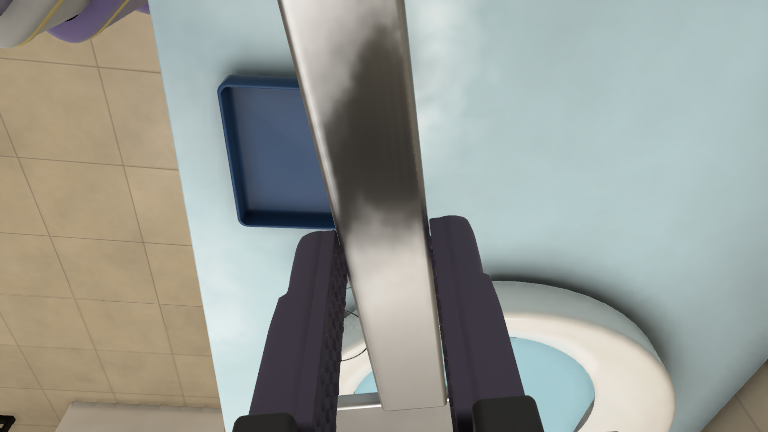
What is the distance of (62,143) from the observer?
4.523 ft

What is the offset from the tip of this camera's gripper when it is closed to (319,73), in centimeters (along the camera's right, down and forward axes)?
(-1.4, -3.7, -3.3)

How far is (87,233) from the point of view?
157.7 cm

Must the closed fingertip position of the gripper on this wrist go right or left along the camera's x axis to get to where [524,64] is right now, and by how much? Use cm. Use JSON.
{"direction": "right", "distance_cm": 10.4}

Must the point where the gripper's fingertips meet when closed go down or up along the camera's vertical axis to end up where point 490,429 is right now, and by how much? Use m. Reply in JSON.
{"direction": "down", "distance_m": 0.025}

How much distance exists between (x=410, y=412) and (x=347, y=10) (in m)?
0.145

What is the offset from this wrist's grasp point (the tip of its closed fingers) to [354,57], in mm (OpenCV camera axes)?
(-7, -40, -35)

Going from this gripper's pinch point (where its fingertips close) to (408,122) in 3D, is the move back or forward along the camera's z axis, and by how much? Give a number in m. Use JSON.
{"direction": "back", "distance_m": 0.026}

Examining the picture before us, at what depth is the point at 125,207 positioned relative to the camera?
59.68 inches

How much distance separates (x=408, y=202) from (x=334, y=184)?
1.9cm

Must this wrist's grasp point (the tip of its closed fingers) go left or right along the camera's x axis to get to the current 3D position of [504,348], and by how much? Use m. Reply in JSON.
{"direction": "right", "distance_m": 0.022}

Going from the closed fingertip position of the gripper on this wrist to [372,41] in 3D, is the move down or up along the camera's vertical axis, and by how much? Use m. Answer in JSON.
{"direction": "up", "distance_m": 0.043}

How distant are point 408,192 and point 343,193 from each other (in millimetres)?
16

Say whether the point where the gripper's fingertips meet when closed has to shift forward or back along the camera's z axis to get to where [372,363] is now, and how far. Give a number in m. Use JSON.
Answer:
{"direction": "forward", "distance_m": 0.025}

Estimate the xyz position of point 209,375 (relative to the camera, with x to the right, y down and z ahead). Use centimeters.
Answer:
(-74.9, 68.4, 204.5)

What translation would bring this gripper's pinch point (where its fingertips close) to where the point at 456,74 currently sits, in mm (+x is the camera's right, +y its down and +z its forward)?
(54, -115, 229)

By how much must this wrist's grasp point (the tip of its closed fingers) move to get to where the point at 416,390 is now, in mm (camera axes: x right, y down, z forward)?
(11, 52, 34)

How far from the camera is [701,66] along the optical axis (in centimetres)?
35.7

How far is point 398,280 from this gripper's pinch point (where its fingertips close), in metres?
0.010

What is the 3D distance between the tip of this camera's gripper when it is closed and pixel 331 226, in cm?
29.2
